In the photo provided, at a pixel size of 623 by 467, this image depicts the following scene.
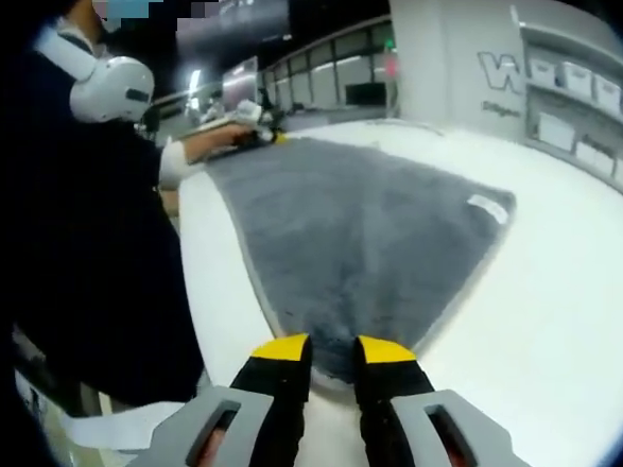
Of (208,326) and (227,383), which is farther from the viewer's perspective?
(208,326)

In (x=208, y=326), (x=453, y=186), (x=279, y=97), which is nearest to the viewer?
(x=208, y=326)

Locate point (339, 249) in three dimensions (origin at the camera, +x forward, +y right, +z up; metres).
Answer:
(0.196, 0.024, -0.014)

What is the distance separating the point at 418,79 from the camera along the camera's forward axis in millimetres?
2108

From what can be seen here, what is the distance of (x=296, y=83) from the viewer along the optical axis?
493.6 centimetres

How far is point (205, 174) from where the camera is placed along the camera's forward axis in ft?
1.790

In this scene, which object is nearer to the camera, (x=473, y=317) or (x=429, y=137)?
(x=473, y=317)

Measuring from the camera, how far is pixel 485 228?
184 millimetres

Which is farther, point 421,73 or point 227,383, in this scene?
point 421,73

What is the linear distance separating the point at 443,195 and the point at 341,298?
20.3 cm

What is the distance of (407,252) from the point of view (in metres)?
0.178

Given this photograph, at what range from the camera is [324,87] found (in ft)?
14.233

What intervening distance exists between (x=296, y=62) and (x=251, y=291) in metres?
6.235

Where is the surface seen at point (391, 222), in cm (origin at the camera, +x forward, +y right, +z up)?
(21.9, 8.1, 1.1)

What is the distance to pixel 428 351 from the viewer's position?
105 millimetres

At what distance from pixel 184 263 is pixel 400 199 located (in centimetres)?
26.3

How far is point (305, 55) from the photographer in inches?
166.08

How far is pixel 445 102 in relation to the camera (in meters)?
2.021

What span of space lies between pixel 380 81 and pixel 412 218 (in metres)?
4.184

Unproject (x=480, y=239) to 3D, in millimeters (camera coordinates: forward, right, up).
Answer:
(173, 162, -5)

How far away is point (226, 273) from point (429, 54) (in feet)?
10.180

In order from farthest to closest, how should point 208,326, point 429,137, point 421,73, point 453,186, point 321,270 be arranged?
point 421,73
point 429,137
point 453,186
point 321,270
point 208,326

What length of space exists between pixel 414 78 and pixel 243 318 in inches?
124.55
